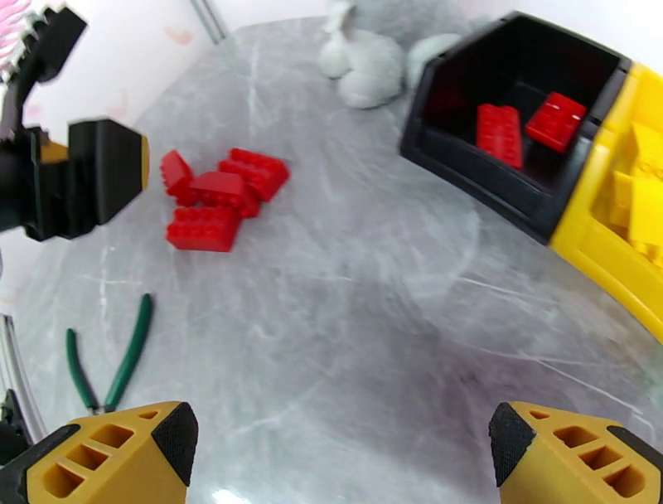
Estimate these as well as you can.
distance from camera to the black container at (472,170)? ~20 cm.
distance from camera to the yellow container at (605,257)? ~14 cm.
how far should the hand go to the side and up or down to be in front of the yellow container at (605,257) Right: 14 cm, up: 2 cm.
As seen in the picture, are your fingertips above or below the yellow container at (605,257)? Below.
